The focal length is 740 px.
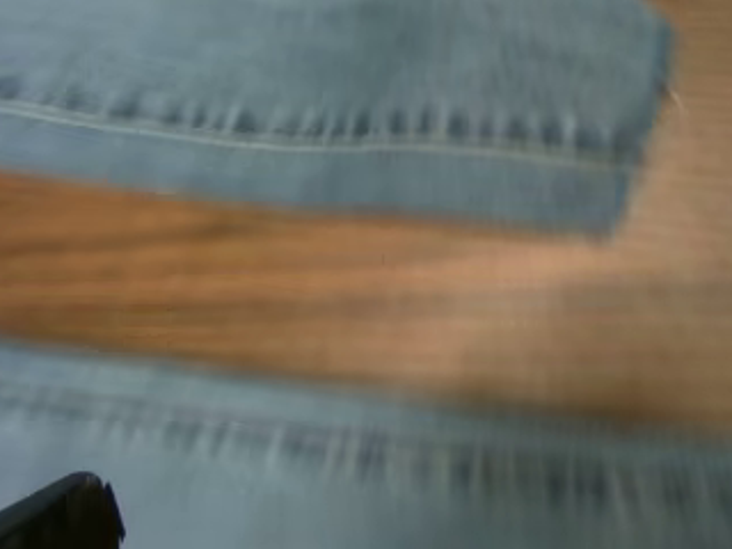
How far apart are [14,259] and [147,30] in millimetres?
92

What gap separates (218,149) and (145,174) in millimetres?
28

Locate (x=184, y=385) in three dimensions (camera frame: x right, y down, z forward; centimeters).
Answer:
(-5.8, 3.6, 25.1)

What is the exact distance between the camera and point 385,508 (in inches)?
8.95

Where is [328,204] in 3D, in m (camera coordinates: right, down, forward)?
(-0.011, -0.022, 0.241)

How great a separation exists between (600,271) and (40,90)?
20.6cm

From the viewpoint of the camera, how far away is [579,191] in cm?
21.6

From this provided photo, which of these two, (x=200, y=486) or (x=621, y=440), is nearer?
(x=621, y=440)

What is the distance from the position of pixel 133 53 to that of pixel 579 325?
0.18m

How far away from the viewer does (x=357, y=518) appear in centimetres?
23.0

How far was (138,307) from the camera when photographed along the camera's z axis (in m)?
0.26

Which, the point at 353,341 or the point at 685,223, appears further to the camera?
the point at 353,341

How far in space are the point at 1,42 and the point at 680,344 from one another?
0.847 ft

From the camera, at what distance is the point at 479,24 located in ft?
0.75

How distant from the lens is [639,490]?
8.06 inches

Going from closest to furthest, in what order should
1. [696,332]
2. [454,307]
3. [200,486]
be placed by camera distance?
[696,332], [454,307], [200,486]

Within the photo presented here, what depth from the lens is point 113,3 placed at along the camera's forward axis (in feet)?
0.89

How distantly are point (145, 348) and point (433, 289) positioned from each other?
99mm

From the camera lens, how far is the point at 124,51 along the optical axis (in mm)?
268

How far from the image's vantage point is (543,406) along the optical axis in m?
0.21

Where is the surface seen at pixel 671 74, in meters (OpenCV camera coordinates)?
(0.091, -0.060, 0.210)

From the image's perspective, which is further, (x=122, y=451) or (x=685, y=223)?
(x=122, y=451)

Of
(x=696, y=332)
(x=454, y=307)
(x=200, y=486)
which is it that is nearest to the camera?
(x=696, y=332)
